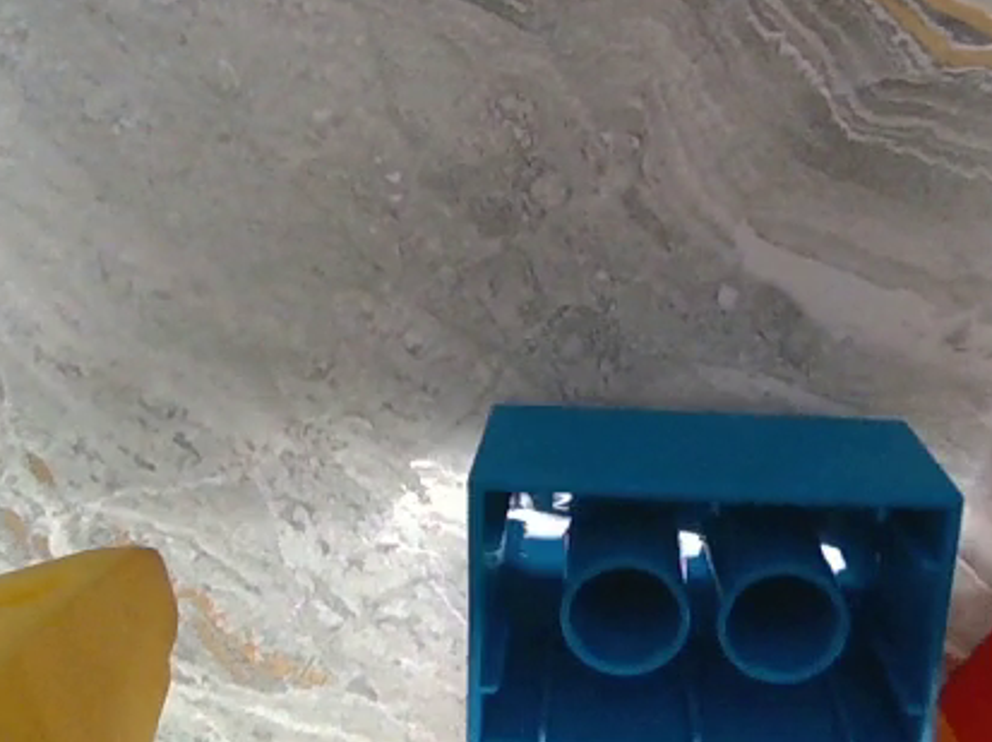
Suppose a gust pushed the red lego at column 981, row 697 rightward in the camera's view. Would that bring it nearer to the blue lego at column 789, row 639 side to side?
No.
A vertical partition drawn in the image halfway between the blue lego at column 789, row 639 and the red lego at column 981, row 697 splits the picture in two. Which part holds the red lego at column 981, row 697: right or left?
Right.
